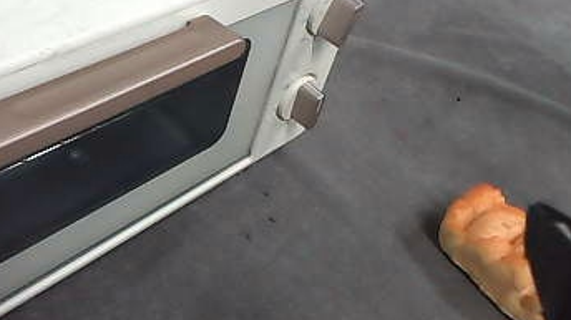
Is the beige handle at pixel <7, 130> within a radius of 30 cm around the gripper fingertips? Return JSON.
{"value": true}

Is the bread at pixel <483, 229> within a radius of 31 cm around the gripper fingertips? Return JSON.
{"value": false}

